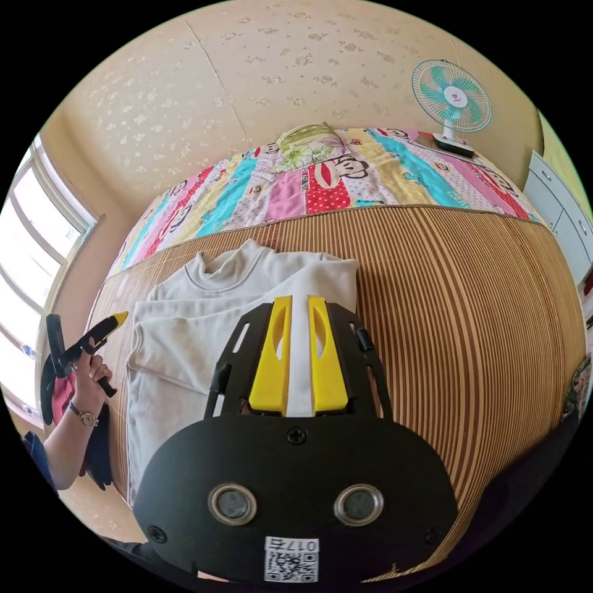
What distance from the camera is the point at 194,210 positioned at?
1.975ft

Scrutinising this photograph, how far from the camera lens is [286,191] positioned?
485 mm

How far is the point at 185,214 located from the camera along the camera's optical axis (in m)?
0.619

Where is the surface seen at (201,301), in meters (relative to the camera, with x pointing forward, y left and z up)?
(0.314, 0.187, -0.001)

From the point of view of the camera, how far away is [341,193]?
0.401 m

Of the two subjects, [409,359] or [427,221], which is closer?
[409,359]

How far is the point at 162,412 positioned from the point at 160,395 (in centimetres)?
3.5

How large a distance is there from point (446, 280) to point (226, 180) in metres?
0.921

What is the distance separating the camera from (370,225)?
32.1cm

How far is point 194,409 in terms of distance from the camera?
0.753 feet

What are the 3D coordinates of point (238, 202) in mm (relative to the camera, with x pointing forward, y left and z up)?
(528, 199, 343)

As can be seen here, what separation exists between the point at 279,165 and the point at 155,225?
2.400 feet

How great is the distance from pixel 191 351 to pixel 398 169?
74.8cm

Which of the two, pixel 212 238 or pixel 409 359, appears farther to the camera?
pixel 212 238

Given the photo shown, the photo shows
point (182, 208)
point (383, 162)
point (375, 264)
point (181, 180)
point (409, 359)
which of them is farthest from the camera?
point (181, 180)

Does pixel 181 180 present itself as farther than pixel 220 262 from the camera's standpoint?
Yes

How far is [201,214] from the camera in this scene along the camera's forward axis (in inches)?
21.98

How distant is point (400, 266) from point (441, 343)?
0.143 meters

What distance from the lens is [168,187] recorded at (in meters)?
1.018

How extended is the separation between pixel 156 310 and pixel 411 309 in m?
0.515

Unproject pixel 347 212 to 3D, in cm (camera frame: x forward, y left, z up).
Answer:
(35.6, -12.0, 20.1)

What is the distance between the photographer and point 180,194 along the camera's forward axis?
2.719 feet

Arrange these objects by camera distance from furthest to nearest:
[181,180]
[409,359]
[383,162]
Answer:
[181,180] → [383,162] → [409,359]
